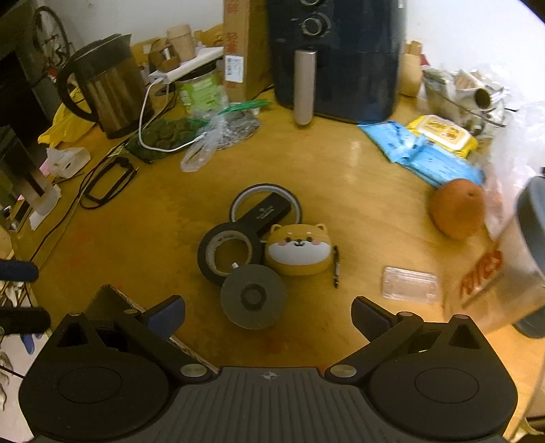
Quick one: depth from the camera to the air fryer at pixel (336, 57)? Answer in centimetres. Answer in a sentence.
The depth of the air fryer at pixel (336, 57) is 33.2 centimetres.
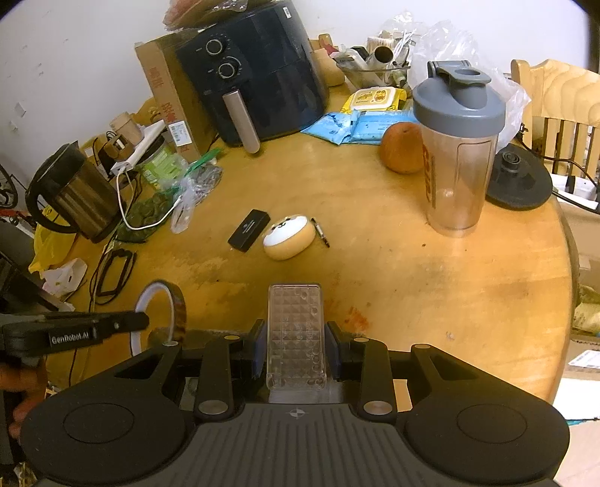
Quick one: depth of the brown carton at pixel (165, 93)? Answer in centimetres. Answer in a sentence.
The depth of the brown carton at pixel (165, 93) is 46.4 centimetres.
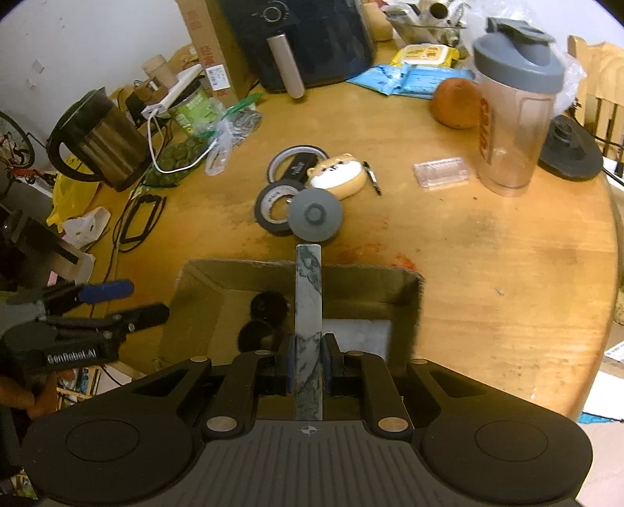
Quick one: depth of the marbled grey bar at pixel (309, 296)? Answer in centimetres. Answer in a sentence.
The depth of the marbled grey bar at pixel (309, 296) is 12.7 centimetres.
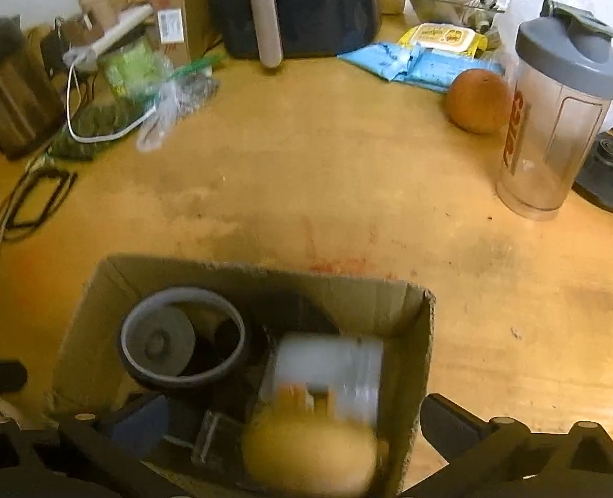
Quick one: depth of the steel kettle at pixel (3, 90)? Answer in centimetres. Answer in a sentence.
The depth of the steel kettle at pixel (3, 90) is 48.0 centimetres.
